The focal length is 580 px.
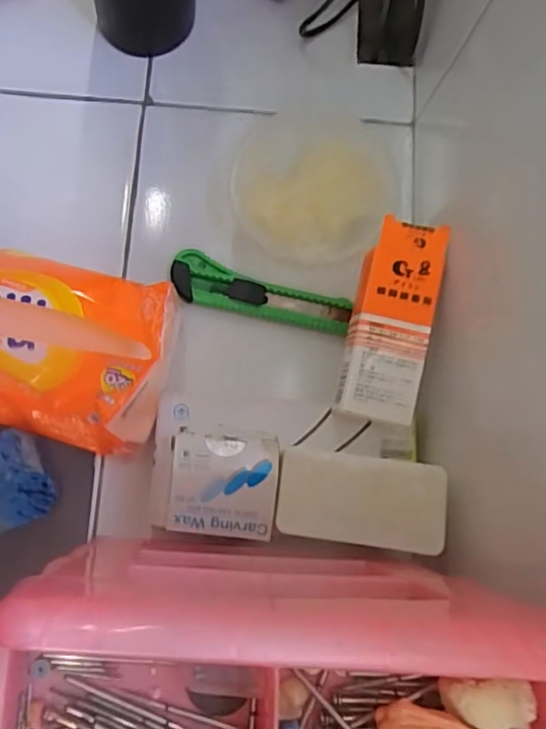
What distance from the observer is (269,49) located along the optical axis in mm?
442

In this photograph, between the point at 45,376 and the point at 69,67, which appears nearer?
the point at 45,376

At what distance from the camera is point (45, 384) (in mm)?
306

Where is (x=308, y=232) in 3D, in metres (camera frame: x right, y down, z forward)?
(0.020, -0.083, 0.377)

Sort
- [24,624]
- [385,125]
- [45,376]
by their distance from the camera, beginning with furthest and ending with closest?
[385,125] → [45,376] → [24,624]

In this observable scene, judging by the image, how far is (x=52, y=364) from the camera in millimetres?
298

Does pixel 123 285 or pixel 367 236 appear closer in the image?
pixel 123 285

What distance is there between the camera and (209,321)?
1.265ft

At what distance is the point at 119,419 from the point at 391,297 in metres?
0.17

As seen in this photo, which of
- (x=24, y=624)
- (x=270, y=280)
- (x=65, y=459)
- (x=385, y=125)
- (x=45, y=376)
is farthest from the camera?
(x=385, y=125)

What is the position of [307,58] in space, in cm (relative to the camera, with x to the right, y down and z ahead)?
(2.2, -22.5, 44.0)

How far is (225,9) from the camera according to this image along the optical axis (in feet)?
1.48

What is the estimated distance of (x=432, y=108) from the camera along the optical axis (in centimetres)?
43.7

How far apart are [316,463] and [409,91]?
29.5 centimetres

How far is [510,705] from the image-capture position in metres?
0.17

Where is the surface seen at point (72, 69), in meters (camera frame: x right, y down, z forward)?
(-0.146, -0.213, 0.405)

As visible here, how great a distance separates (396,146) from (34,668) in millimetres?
389

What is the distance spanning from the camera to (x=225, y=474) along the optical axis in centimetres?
28.9

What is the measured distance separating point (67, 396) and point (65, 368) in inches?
0.80

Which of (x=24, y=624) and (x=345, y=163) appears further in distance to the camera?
(x=345, y=163)

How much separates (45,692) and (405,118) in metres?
0.41

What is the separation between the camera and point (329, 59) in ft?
1.44

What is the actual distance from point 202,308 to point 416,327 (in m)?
0.13
